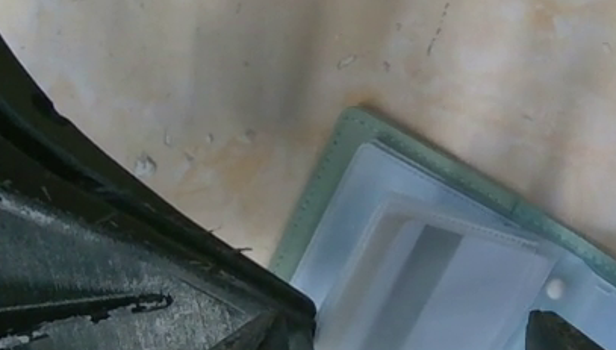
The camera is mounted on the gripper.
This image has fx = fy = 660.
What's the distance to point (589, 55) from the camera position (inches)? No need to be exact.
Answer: 7in
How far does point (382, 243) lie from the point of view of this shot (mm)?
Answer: 152mm
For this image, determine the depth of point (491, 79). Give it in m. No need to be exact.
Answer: 0.18m
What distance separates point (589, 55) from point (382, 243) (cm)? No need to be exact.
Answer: 8cm
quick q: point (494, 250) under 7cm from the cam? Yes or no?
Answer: no
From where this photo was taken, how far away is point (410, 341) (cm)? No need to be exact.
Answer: 17cm
